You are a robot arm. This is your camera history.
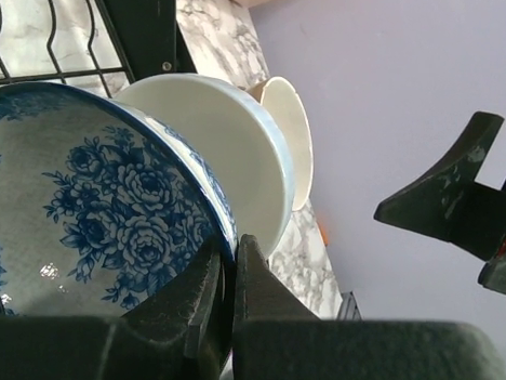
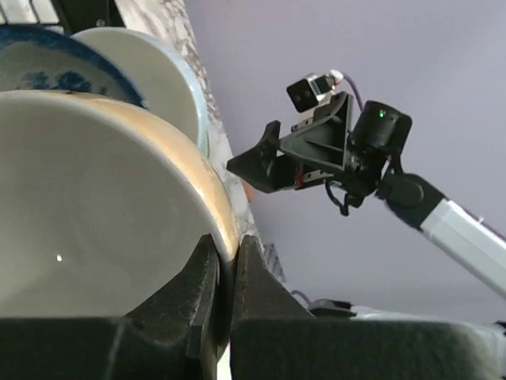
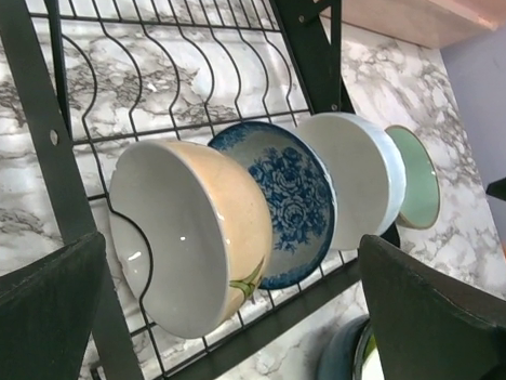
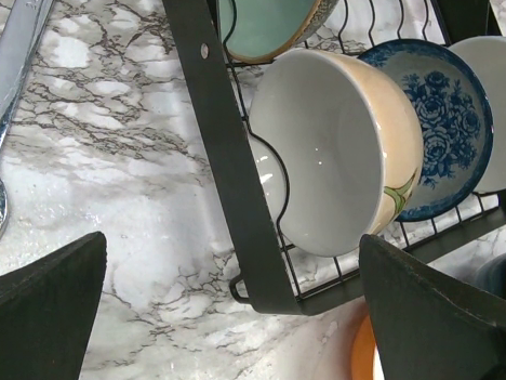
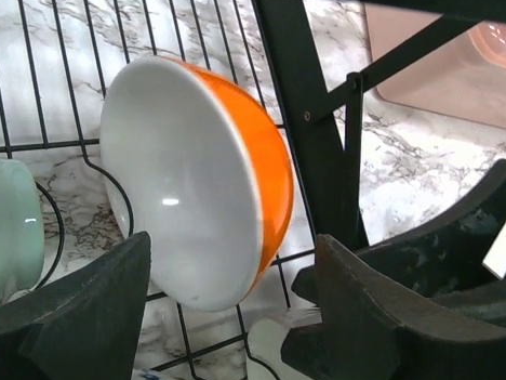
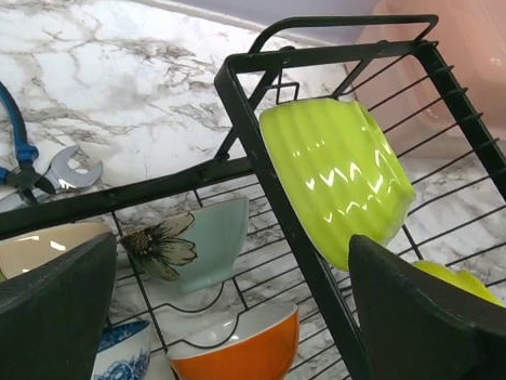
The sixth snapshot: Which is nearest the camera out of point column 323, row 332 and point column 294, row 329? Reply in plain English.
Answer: Comparing point column 323, row 332 and point column 294, row 329, the smaller distance from the camera belongs to point column 294, row 329.
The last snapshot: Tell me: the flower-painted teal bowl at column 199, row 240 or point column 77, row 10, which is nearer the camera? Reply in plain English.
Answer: Out of the flower-painted teal bowl at column 199, row 240 and point column 77, row 10, closest to the camera is the flower-painted teal bowl at column 199, row 240.
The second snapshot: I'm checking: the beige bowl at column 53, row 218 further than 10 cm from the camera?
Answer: yes
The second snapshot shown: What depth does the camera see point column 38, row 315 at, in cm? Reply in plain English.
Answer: Relative to the camera, point column 38, row 315 sits at a depth of 16.0 cm.
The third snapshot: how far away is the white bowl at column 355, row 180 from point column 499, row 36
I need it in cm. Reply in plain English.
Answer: The distance of point column 499, row 36 from the white bowl at column 355, row 180 is about 61.6 cm.
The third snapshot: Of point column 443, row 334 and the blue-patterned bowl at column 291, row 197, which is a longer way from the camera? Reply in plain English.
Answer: Out of point column 443, row 334 and the blue-patterned bowl at column 291, row 197, the one further from the camera is the blue-patterned bowl at column 291, row 197.
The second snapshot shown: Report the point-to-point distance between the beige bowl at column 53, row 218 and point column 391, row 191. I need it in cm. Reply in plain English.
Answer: A straight line from the beige bowl at column 53, row 218 to point column 391, row 191 would be 45.8 cm long.
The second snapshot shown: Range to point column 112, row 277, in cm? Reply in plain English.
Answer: The scene depth at point column 112, row 277 is 17.1 cm.
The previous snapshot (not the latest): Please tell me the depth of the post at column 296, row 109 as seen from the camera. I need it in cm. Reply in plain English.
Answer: Seen from the camera, the post at column 296, row 109 lies at a depth of 28.6 cm.
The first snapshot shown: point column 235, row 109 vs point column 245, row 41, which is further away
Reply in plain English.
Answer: Between point column 245, row 41 and point column 235, row 109, the one that lies farther from the camera is point column 245, row 41.
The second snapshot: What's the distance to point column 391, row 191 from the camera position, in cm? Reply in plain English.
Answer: From the lens, point column 391, row 191 is about 54.2 cm away.
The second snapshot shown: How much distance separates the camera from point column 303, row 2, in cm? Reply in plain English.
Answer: Point column 303, row 2 is at a depth of 76.8 cm.
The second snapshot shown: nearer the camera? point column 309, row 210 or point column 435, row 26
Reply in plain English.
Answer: Of point column 309, row 210 and point column 435, row 26, the camera is closer to point column 435, row 26.
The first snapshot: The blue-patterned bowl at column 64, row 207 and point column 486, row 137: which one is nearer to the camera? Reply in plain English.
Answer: Depth-wise, of the blue-patterned bowl at column 64, row 207 and point column 486, row 137, the nearer is the blue-patterned bowl at column 64, row 207.
